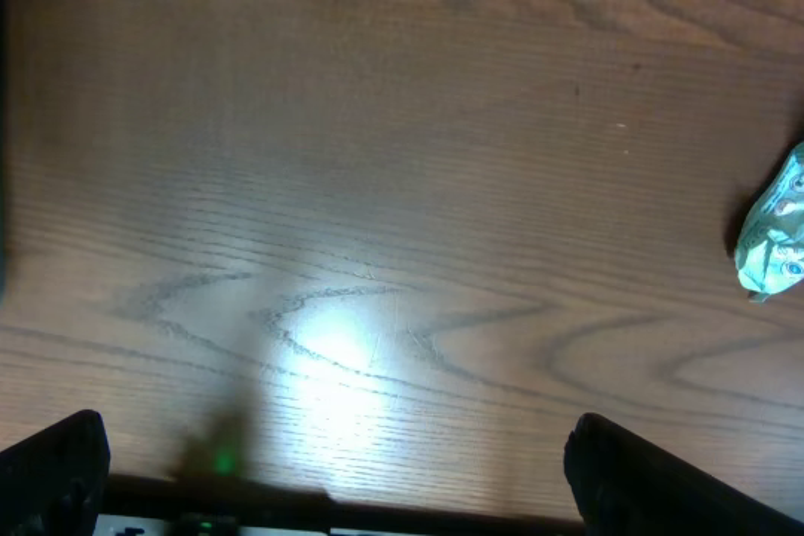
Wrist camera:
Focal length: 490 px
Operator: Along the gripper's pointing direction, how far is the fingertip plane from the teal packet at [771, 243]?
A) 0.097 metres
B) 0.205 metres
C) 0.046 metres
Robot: B) 0.205 metres
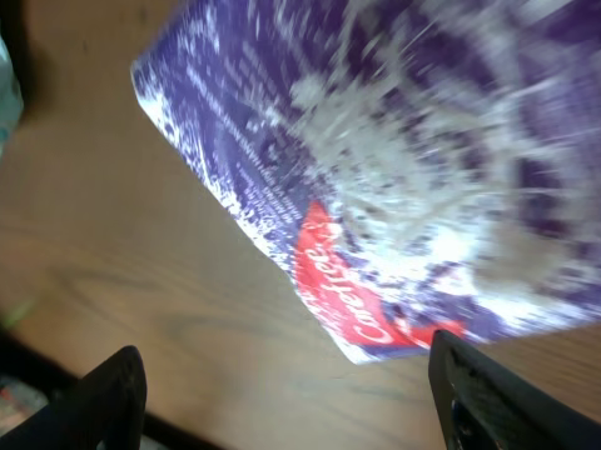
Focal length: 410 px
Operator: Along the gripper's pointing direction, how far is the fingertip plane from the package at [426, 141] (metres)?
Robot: 0.013 metres.
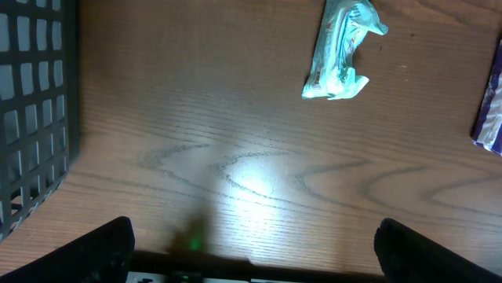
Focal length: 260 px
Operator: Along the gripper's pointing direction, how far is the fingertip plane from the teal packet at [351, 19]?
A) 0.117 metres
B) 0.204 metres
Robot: B) 0.204 metres
